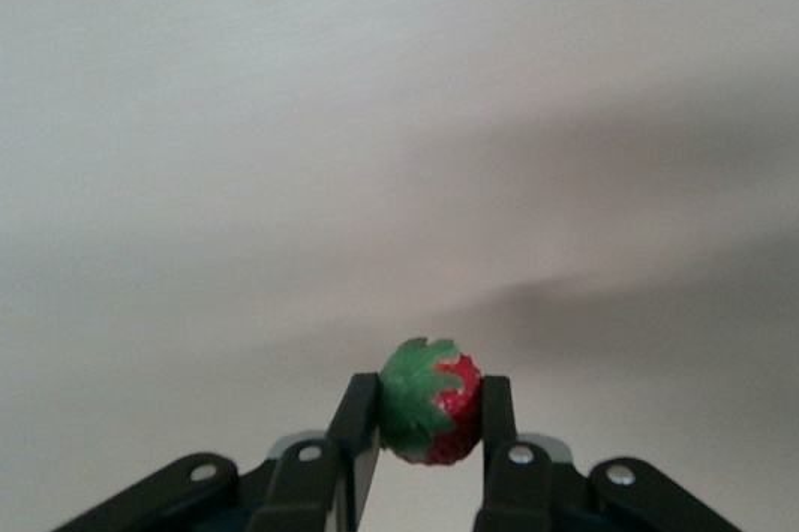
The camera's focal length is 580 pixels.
- In the real world, how wide is the strawberry located at x=429, y=414?
- 2.4 centimetres
- What's the z-distance of the strawberry located at x=429, y=414 from the camera?
- 14.0 centimetres
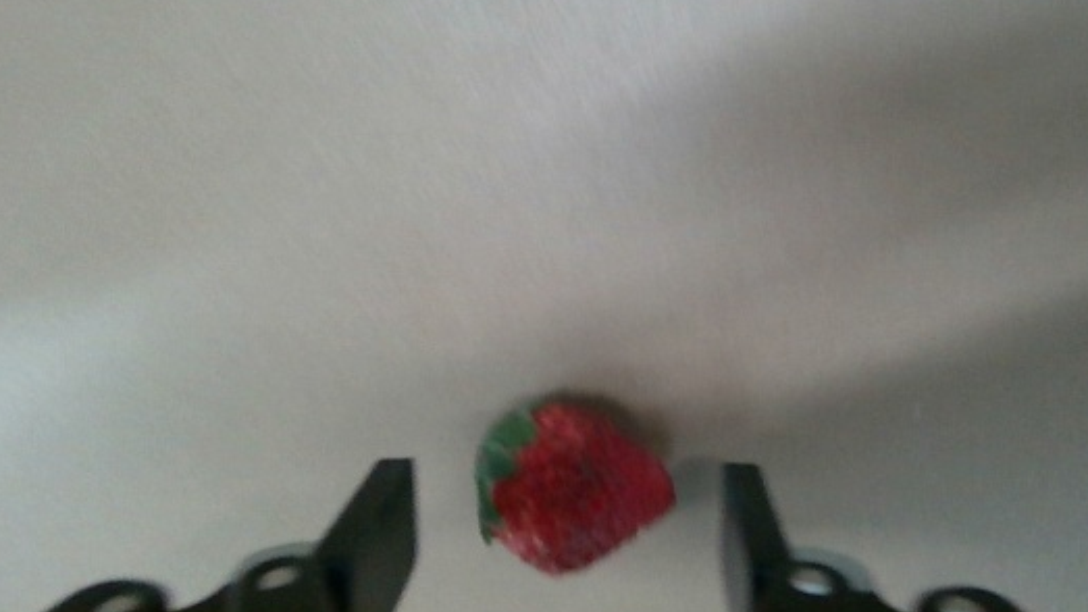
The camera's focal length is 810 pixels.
- What's the z-distance of the strawberry located at x=566, y=486 from the camera?
- 16.0 centimetres
